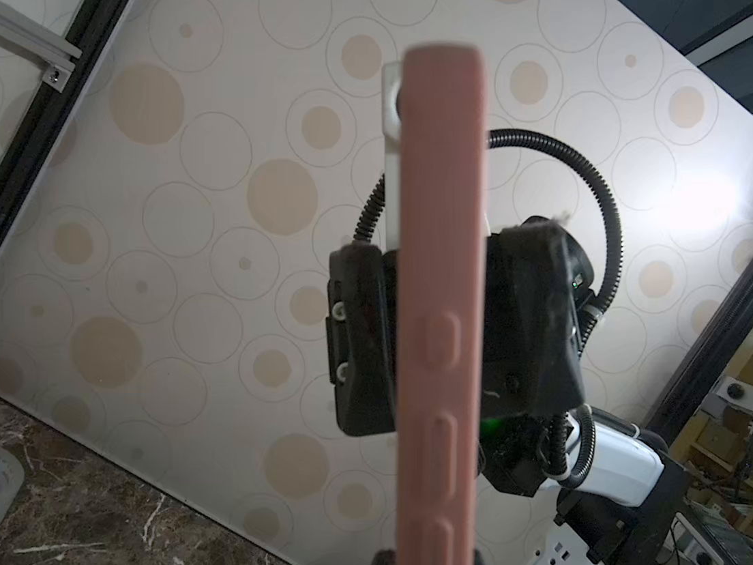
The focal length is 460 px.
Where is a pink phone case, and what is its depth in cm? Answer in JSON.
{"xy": [440, 99], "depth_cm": 5.6}
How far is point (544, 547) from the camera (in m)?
0.476
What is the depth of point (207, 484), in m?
0.745
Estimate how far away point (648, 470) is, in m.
0.414
